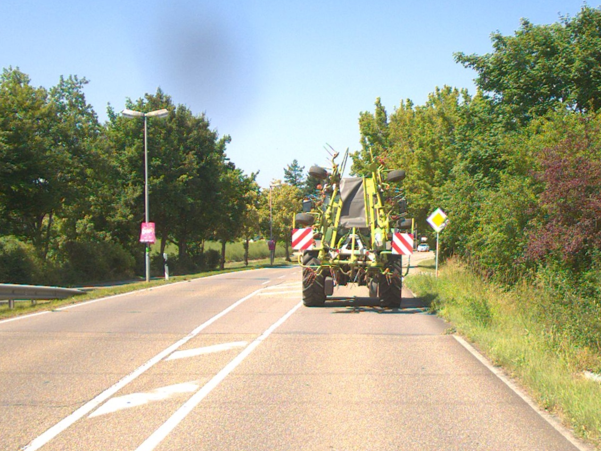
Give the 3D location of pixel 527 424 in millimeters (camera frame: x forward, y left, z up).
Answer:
(7056, -1898, -1583)

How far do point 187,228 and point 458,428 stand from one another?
5798 cm

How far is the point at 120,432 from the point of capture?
6.91m

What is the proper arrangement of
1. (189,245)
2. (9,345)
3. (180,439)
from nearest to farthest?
(180,439), (9,345), (189,245)

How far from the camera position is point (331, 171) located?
18.1 m

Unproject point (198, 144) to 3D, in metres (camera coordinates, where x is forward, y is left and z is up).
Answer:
(56.65, 6.58, 5.05)

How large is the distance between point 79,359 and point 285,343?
119 inches

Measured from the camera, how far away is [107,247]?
4525 centimetres

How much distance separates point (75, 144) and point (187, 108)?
47.7 feet

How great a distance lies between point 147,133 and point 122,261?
30.2ft

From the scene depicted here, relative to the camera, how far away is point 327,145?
18.1 m

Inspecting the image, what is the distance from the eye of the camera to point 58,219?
46899 mm

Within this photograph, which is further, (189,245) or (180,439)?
(189,245)

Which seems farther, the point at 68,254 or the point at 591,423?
the point at 68,254

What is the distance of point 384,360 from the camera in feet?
35.6

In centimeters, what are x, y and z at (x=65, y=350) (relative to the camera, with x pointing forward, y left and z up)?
(1199, 321, -163)

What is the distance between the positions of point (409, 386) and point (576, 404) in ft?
7.01

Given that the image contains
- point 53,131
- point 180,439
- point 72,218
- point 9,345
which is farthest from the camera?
point 72,218

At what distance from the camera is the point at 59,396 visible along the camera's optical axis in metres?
8.49

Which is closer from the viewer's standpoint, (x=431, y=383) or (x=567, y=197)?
(x=431, y=383)

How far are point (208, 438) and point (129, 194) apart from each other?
143 feet

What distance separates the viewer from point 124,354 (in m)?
11.6

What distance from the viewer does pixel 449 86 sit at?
6394cm
